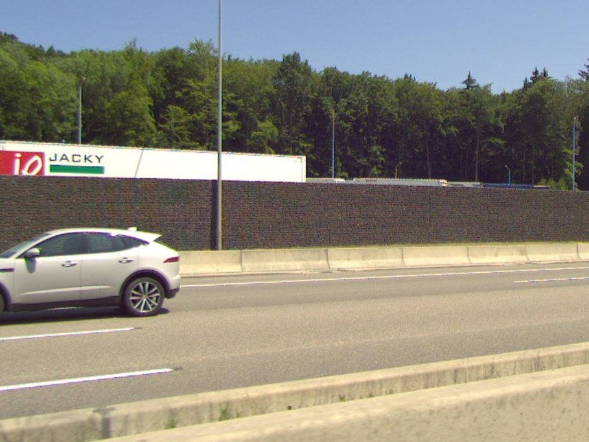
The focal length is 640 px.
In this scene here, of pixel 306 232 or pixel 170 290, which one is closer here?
pixel 170 290

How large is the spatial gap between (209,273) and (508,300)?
6.33 metres

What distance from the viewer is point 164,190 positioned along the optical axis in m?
26.4

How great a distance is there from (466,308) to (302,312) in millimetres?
3253

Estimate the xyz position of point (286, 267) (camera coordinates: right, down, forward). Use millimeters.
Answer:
(-237, 1642, 23804)

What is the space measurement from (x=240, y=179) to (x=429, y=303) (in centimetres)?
1585

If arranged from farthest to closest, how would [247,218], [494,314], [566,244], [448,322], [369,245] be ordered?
[566,244], [247,218], [369,245], [494,314], [448,322]

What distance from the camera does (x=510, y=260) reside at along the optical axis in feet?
89.9

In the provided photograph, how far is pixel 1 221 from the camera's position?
24202mm

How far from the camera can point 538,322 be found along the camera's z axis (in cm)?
1018

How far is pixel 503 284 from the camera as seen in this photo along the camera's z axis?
16.6m

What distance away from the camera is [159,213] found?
26.4 meters

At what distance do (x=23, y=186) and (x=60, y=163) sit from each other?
11.6 feet

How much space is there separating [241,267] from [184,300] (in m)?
1.83

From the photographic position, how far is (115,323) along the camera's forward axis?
36.8ft

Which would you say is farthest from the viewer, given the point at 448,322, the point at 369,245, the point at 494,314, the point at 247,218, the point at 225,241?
the point at 247,218

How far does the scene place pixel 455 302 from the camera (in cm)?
1300

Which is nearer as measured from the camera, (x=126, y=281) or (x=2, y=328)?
(x=2, y=328)

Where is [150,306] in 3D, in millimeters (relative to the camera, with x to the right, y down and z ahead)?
(-2839, 1636, 13224)

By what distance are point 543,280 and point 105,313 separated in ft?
38.4

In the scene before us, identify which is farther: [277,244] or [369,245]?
[277,244]

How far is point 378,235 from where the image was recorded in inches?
1203

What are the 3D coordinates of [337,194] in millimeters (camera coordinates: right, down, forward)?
(2064, -1188, 29581)
